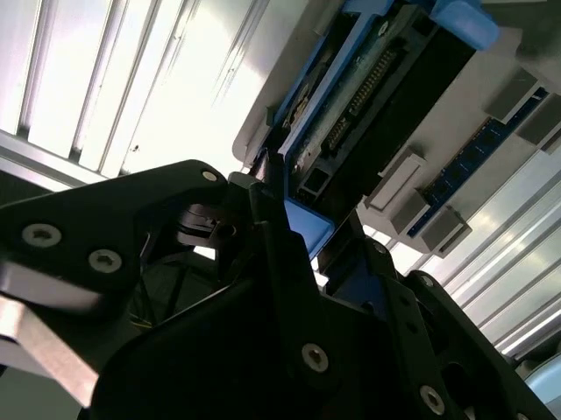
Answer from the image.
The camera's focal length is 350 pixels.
### Under 0.033 metres from the camera, the spot at (x=125, y=337)?
no

### Using depth, how far is the spot at (x=485, y=303) from the spot at (x=125, y=337)? Answer in a sentence.
The direct distance between the spot at (x=485, y=303) and the spot at (x=125, y=337) works out to 0.401 metres.

### How much distance separates the camera from the spot at (x=90, y=42)? Answer in a sentence.
Seen from the camera, the spot at (x=90, y=42) lies at a depth of 0.237 metres.

### From the spot at (x=256, y=95), how far is the spot at (x=90, y=42)? Reply in plain English.
Straight-line distance, the spot at (x=256, y=95) to the spot at (x=90, y=42): 0.119 metres.

### From where this photo was taken, how far away is the spot at (x=333, y=351)? Answer in a sentence.
The z-distance from the camera to the spot at (x=333, y=351) is 0.067 metres.

### I'd like the distance from the camera to the spot at (x=235, y=162). Answer in a sentence.
Along the camera's viewing axis, the spot at (x=235, y=162) is 0.284 metres out.

### I'm trying to tell which is farther from the camera, the spot at (x=256, y=95) or the spot at (x=485, y=303). Answer in a sentence.
Of the two, the spot at (x=256, y=95) and the spot at (x=485, y=303), the farther is the spot at (x=485, y=303).

### Depth of the spot at (x=31, y=130) from the viewer? Answer in a sentence.
The distance between the lens and the spot at (x=31, y=130) is 0.269 metres.

